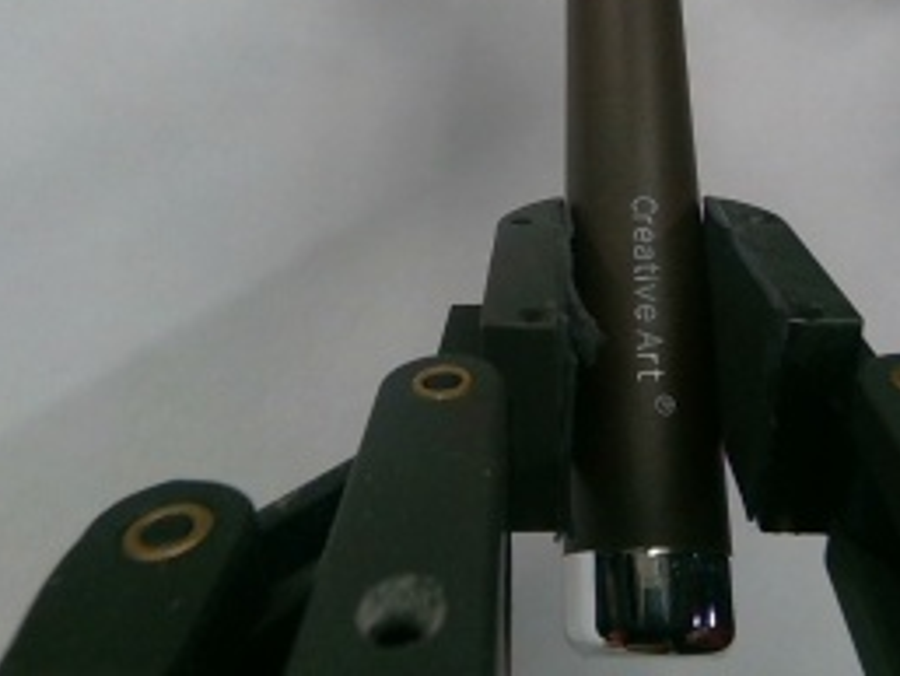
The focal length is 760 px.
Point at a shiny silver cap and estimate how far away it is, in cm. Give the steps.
Position in the image: (646, 597)
Opposite edges: (569, 602), (730, 602)
Span in the image = 730 - 569 = 161 px
Physical span: about 1.7 cm
Depth = focal length * physical span / span in the image = 760 * 1.7 / 161 = 8.0 cm
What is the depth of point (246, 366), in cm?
14.5
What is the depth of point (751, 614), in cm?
15.1
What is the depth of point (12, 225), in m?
0.144
